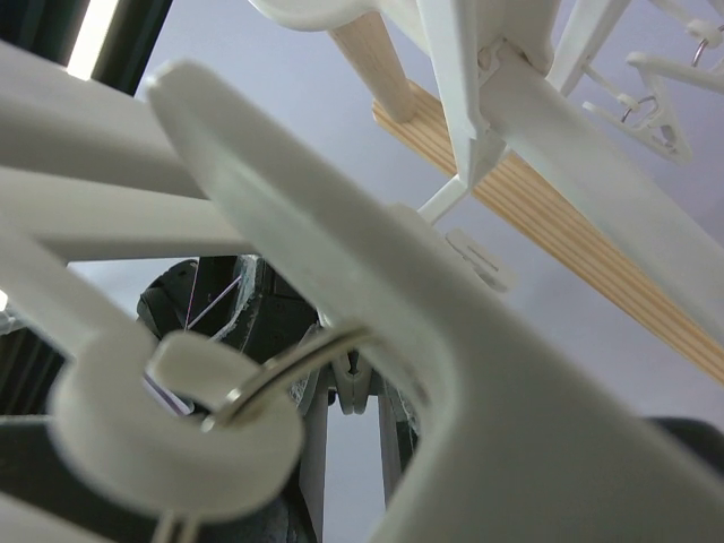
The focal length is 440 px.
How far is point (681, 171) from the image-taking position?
419 millimetres

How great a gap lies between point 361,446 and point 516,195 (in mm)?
432

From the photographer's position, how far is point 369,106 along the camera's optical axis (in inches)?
20.15

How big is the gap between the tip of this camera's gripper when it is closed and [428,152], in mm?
276

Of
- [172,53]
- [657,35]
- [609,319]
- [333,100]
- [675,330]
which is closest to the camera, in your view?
[675,330]

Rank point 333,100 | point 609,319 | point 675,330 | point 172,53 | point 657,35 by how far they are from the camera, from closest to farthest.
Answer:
point 675,330, point 657,35, point 609,319, point 333,100, point 172,53

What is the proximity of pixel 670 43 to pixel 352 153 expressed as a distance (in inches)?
12.91

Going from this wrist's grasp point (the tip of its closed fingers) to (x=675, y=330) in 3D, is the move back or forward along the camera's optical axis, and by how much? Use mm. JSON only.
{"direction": "forward", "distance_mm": 205}

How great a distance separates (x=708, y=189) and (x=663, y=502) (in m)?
0.50

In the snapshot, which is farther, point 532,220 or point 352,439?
point 352,439

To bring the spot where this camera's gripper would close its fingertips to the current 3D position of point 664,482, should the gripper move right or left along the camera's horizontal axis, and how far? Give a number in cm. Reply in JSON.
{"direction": "right", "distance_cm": 2.4}

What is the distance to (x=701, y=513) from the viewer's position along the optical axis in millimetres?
30

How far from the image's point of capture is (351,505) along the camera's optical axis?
0.67 m

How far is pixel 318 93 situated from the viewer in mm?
528

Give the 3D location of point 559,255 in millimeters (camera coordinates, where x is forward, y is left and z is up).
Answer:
(368, -166, 15)

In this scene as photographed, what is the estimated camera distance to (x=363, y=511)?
2.164 feet

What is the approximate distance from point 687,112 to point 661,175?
6.0 centimetres

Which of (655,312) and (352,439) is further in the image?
(352,439)

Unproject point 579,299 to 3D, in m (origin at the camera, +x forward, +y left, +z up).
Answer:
(0.487, -0.243, -0.029)

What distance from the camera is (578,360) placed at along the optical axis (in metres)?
0.50

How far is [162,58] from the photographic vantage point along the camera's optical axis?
0.59 metres

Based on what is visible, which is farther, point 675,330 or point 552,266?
point 552,266

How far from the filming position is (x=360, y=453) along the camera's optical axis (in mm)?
639

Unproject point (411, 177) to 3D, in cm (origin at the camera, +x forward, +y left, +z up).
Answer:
(51.7, -6.0, 11.1)

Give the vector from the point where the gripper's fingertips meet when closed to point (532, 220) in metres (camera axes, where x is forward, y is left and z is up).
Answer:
(0.219, -0.146, 0.065)

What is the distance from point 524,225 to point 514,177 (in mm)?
42

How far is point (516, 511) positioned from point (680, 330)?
16.06 inches
